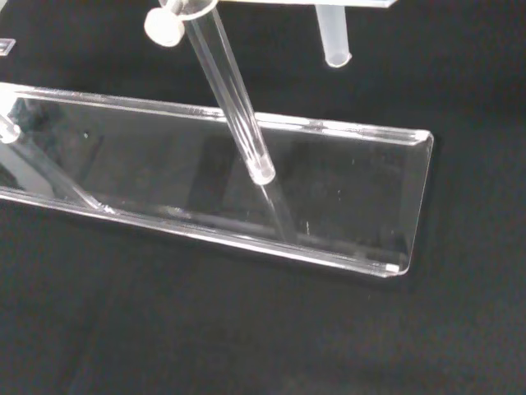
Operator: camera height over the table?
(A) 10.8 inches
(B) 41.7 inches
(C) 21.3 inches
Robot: (A)
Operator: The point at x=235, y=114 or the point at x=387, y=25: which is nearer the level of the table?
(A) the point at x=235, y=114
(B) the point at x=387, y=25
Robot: (B)
